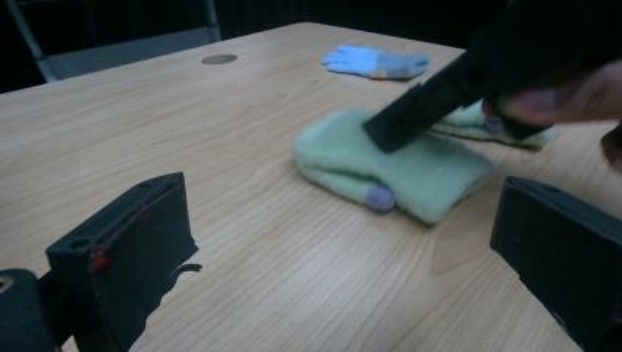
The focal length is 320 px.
- Find the real distance, not the image one, between the spot at pixel (154,166) and the spot at pixel (410,121).
- 7.1 inches
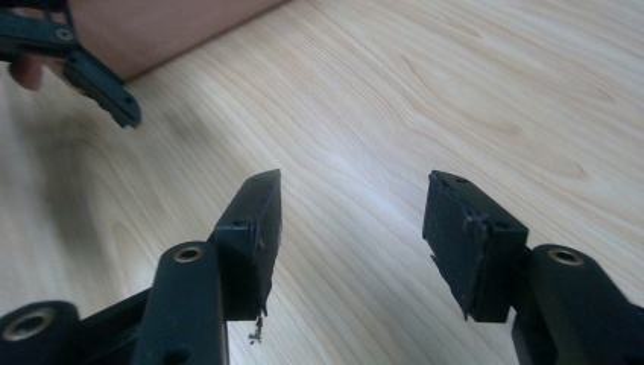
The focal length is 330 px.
- Find the real distance, not the image one, between the spot at pixel (615,157) and the spot at pixel (643,181).
- 0.7 inches
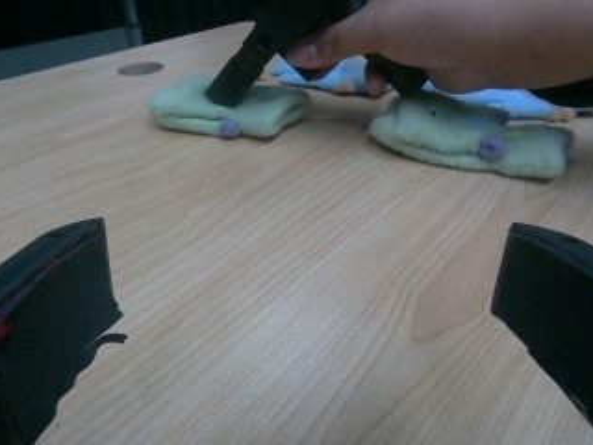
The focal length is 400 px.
- Find the real distance, not the image one, between the spot at pixel (512,165) and the spot at pixel (202,56).
- 14.1 inches
